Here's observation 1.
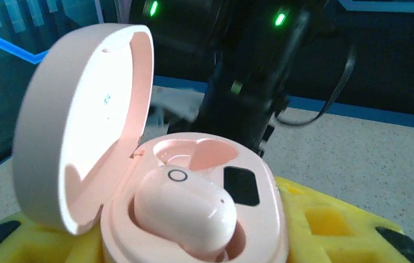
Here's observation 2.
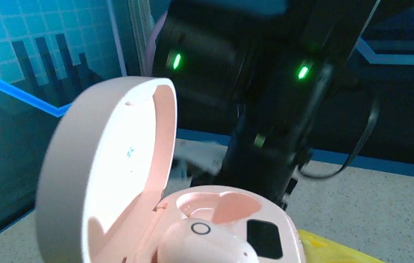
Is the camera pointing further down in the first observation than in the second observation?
yes
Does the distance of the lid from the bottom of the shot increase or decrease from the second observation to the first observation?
increase
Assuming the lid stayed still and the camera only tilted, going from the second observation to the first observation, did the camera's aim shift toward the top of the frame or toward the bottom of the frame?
toward the bottom of the frame
